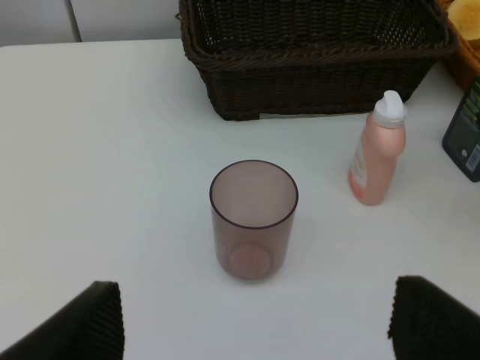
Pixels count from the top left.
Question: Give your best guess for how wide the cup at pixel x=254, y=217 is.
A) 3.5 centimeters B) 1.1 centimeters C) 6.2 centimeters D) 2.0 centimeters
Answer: C) 6.2 centimeters

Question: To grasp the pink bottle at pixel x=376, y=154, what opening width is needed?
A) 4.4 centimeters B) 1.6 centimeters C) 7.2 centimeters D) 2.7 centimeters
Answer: A) 4.4 centimeters

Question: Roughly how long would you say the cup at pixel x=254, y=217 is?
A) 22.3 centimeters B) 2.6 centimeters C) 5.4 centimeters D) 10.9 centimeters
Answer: D) 10.9 centimeters

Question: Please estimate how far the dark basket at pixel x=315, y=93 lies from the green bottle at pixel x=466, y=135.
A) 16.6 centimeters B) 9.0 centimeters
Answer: A) 16.6 centimeters

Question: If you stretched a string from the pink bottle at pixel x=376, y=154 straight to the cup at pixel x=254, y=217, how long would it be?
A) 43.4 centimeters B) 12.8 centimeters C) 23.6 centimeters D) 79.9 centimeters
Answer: B) 12.8 centimeters

